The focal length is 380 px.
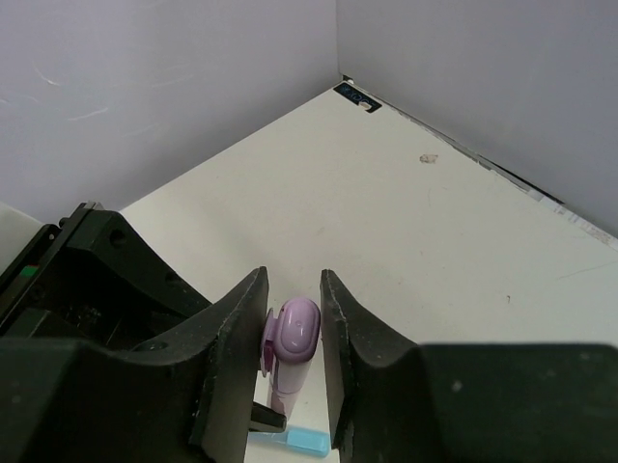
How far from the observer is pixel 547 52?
1.560ft

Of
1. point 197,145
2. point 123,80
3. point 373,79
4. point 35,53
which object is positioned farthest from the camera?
point 373,79

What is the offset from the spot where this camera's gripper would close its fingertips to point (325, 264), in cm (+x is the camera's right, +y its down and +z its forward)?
(3.0, 2.3, 39.1)

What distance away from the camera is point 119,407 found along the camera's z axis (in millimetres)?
41

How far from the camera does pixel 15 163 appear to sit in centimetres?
52.5

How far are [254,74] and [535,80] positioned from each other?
1.482ft

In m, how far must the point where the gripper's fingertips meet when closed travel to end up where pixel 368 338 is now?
0.07

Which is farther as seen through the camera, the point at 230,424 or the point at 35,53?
the point at 35,53

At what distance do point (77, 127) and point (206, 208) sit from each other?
0.22 m

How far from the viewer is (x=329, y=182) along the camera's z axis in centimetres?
62.7

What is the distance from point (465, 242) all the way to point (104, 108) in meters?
0.56

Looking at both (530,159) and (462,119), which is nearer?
(530,159)

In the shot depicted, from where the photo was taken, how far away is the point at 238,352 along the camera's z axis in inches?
3.55

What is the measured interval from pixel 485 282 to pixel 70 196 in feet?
2.10

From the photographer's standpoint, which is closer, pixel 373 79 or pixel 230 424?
pixel 230 424

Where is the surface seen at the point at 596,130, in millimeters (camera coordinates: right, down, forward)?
(371, -138, 483)

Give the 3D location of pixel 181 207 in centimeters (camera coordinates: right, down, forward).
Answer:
(-21.1, -4.9, 62.2)

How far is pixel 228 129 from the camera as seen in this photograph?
72.6 cm

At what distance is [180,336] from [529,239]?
0.57 m

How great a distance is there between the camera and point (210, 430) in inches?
2.63

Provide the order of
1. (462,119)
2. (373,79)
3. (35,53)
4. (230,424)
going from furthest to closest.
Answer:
(373,79) > (462,119) > (35,53) > (230,424)

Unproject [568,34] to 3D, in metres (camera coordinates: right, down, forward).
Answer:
(0.309, -0.242, 0.446)

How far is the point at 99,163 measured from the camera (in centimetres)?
60.2

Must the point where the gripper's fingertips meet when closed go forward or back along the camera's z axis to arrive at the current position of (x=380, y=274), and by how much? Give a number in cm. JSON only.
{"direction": "forward", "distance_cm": 37.6}

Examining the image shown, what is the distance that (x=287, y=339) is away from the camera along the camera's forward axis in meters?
0.12

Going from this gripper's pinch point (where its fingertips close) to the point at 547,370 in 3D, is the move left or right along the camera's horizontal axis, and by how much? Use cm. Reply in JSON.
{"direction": "right", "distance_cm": 2.7}

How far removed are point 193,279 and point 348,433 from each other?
510 millimetres
